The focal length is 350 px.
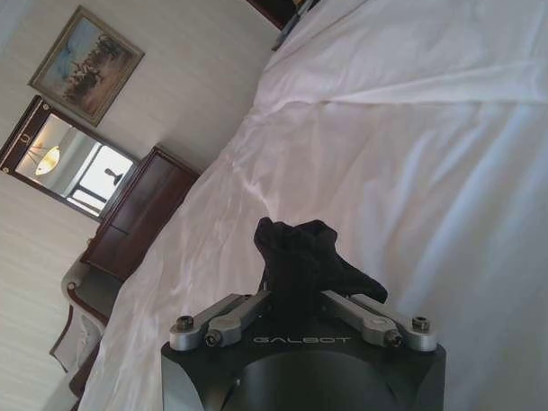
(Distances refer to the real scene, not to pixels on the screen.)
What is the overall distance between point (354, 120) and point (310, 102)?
21.8 cm

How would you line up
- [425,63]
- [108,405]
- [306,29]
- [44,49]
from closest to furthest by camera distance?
1. [425,63]
2. [108,405]
3. [306,29]
4. [44,49]

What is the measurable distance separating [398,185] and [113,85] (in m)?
3.27

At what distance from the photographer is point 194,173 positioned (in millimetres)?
2960

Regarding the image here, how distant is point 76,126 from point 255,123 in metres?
2.43

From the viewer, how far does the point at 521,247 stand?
23.2 cm

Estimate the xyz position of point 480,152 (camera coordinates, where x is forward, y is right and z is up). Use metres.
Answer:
(0.299, 0.175, 0.045)

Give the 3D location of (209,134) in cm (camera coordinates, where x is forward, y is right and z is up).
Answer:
(336.8, -61.6, 67.6)

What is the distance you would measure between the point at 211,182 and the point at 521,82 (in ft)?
3.61

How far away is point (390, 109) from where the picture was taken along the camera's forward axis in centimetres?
46.4

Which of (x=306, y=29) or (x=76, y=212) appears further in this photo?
(x=76, y=212)

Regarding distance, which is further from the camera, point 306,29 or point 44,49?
point 44,49

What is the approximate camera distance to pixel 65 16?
286.8 cm

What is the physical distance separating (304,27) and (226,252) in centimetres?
76.0

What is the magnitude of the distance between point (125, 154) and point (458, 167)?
3.27m

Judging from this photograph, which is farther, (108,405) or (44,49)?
(44,49)

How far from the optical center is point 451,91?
0.35 m

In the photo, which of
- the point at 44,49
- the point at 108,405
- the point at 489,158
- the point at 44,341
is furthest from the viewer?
the point at 44,341

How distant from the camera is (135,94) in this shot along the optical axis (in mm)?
3134

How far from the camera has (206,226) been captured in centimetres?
95.5

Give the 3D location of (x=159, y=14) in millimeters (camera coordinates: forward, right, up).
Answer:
(3035, -988, 1651)

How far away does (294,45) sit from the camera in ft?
3.40

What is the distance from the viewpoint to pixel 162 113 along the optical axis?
3.23m
